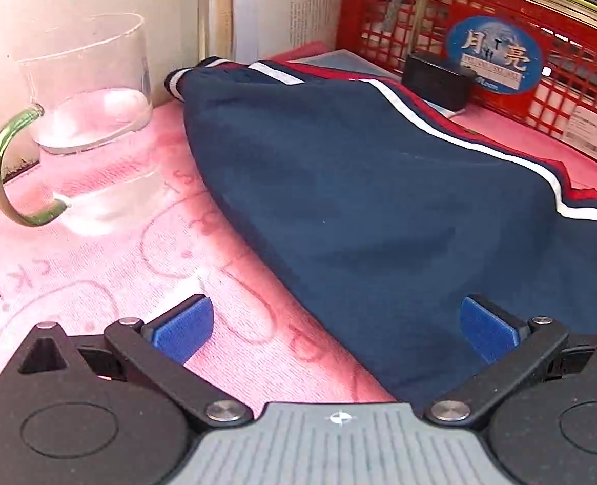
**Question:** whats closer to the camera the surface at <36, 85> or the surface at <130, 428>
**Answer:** surface at <130, 428>

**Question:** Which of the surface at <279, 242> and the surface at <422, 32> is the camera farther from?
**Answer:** surface at <422, 32>

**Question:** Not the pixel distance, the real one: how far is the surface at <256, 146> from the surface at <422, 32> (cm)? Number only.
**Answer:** 26.7

